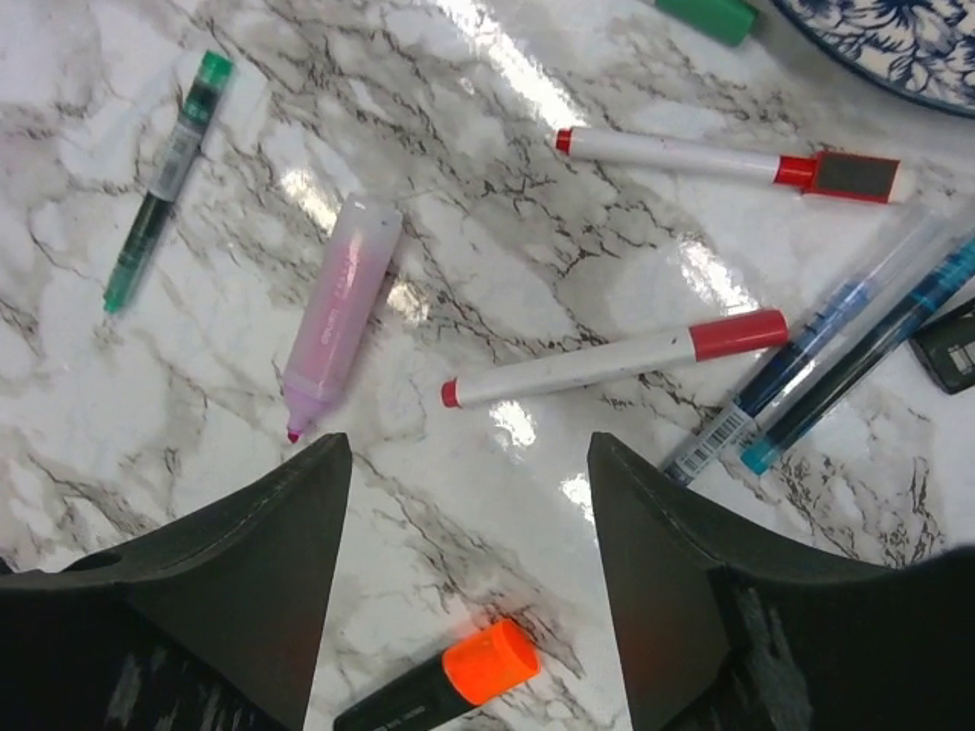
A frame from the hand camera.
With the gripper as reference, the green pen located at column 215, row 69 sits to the left.
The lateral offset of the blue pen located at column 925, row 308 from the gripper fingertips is 14 cm to the right.
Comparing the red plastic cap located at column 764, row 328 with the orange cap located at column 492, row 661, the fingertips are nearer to the red plastic cap.
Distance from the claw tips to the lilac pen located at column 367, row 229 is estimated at 10 cm.
